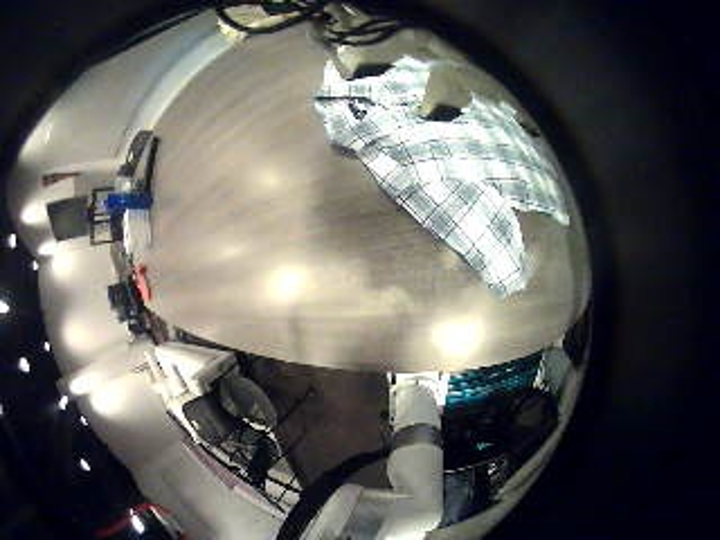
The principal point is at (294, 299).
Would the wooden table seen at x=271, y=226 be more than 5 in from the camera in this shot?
Yes

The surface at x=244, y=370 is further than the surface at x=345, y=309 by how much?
About 57.8 in

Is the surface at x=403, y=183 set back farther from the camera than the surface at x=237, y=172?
No

